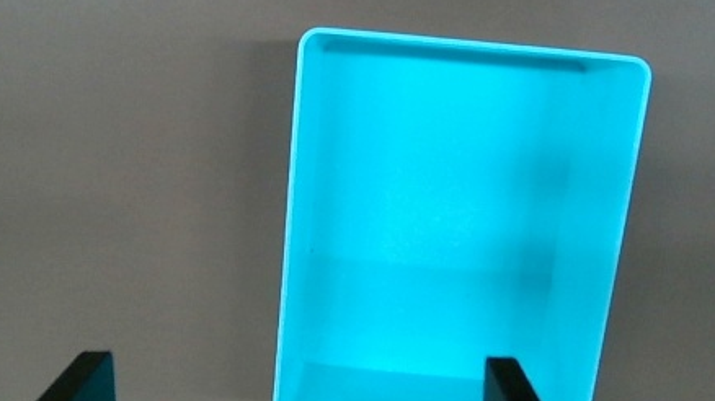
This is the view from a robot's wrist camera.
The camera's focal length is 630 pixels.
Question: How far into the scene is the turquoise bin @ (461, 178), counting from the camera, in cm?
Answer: The estimated depth of the turquoise bin from the camera is 54.2cm.

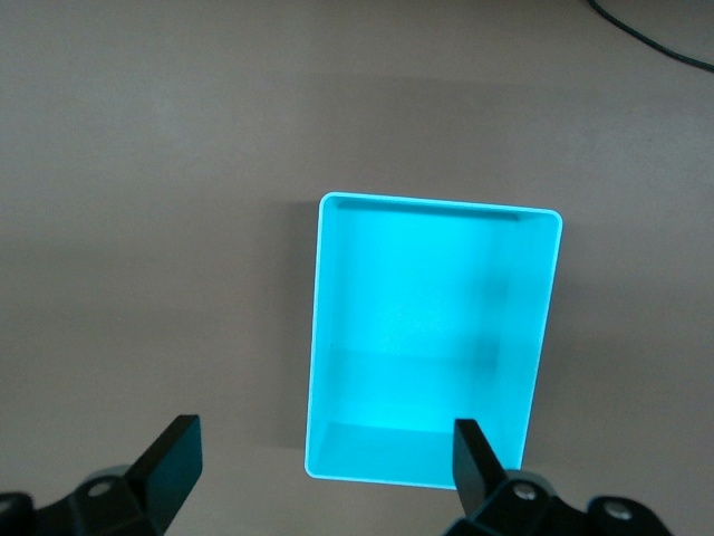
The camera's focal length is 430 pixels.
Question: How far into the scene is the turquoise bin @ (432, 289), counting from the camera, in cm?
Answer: The estimated depth of the turquoise bin from the camera is 53.8cm.

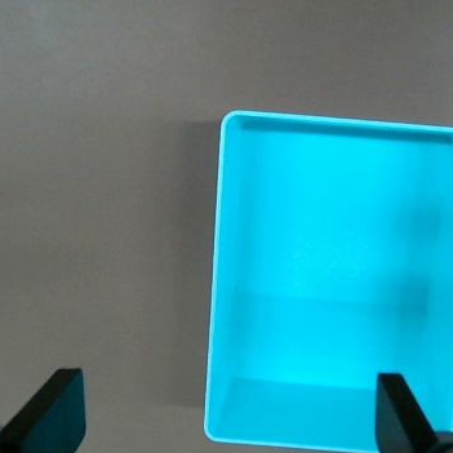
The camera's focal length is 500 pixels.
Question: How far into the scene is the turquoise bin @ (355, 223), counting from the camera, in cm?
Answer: The estimated depth of the turquoise bin from the camera is 53.6cm.

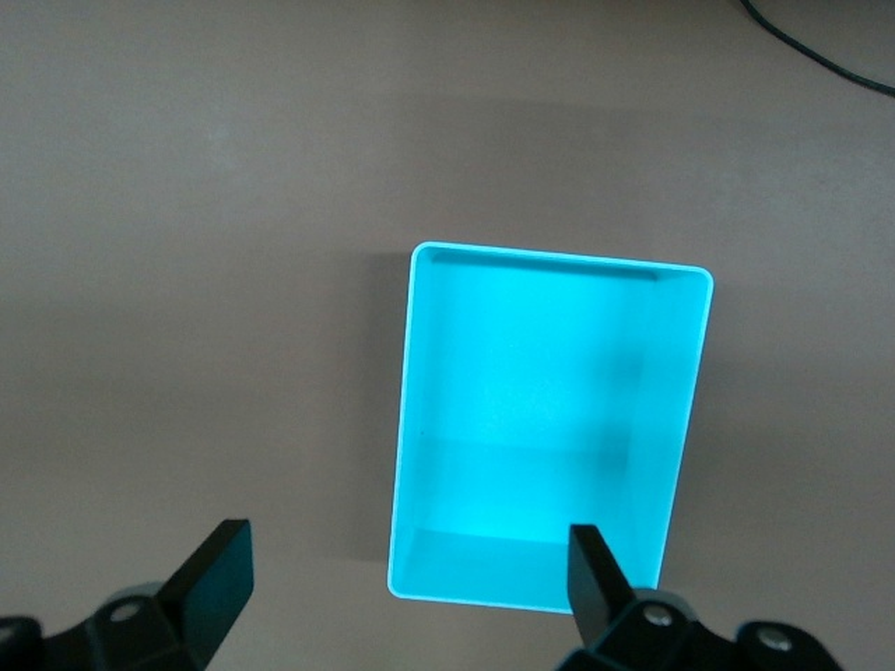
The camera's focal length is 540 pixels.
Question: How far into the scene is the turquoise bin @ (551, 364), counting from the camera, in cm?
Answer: The estimated depth of the turquoise bin from the camera is 54.1cm.

